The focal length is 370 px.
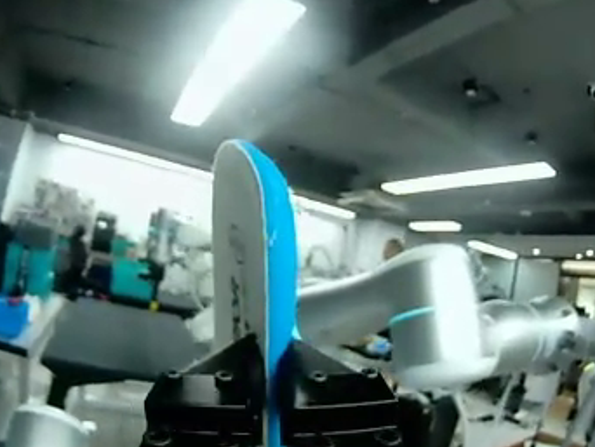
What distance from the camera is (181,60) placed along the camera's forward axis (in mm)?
3144

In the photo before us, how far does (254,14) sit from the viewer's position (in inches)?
66.60

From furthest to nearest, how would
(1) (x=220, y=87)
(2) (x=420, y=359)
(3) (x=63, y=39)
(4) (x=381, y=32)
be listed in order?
1. (3) (x=63, y=39)
2. (1) (x=220, y=87)
3. (4) (x=381, y=32)
4. (2) (x=420, y=359)

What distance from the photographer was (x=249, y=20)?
1745 millimetres

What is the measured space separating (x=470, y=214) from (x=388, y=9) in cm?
390.6

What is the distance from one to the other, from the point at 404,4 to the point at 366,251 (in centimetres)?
376.0

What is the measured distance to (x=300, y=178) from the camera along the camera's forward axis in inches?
199.28

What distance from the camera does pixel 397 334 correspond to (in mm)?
432

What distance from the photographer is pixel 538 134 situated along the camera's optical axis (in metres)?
3.056

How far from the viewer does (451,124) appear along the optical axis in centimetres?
317.9

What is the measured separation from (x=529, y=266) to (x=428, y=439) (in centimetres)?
401.7

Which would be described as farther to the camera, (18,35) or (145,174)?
(145,174)

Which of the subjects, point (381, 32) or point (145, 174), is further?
point (145, 174)

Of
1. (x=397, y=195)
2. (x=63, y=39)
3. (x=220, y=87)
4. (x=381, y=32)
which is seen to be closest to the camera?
(x=381, y=32)

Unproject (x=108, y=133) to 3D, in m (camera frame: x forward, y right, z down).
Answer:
(4.166, -2.404, -1.149)

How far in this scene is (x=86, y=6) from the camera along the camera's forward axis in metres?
2.397

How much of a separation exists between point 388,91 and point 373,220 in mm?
2794

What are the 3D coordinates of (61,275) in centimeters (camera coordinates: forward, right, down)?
(290.8, -218.5, 51.5)

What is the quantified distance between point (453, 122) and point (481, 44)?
106.3cm

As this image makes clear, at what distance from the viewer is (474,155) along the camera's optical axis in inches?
149.16

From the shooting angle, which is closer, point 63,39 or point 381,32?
point 381,32

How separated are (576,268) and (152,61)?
6012 mm

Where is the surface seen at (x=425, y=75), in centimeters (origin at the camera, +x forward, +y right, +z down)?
(273.8, 107.5, -120.1)
